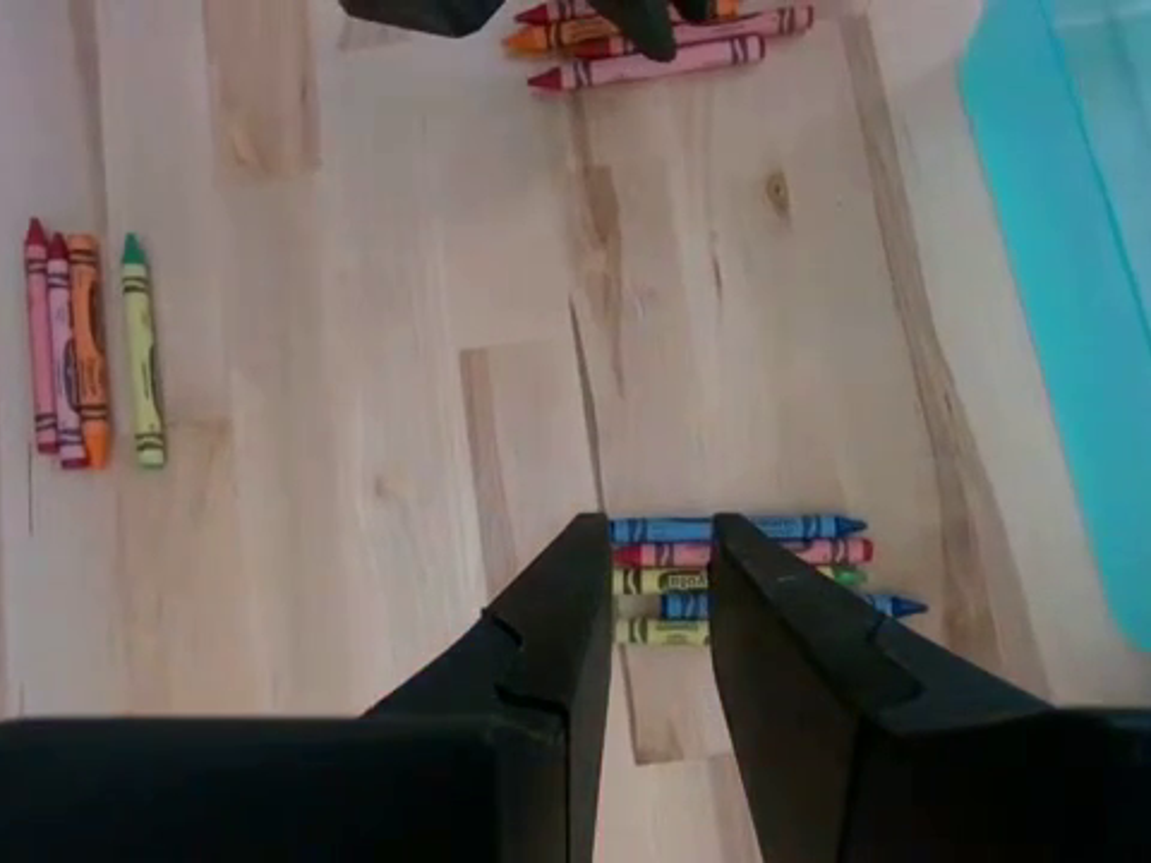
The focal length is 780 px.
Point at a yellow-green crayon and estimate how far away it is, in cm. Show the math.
Pixel: (133, 264)
Edge pixels: (133, 235), (152, 465)
Apparent size = sqrt((152 - 133)^2 + (465 - 235)^2) = 231 px
True size ≈ 8.9 cm
Depth = focal length * true size / apparent size = 780 * 8.9 / 231 = 30.1 cm
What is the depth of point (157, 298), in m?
0.296
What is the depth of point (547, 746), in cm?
5.0
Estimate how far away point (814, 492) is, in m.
0.279
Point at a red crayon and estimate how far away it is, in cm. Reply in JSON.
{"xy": [734, 51], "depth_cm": 29.8}
